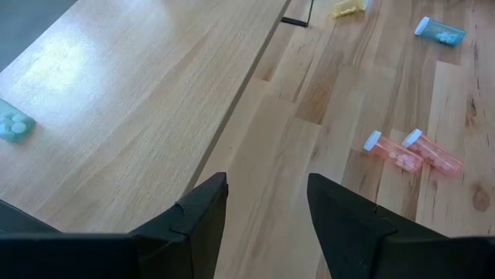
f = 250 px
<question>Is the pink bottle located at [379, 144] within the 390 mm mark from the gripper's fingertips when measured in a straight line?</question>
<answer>yes</answer>
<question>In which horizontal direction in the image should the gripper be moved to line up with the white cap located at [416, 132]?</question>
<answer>right</answer>
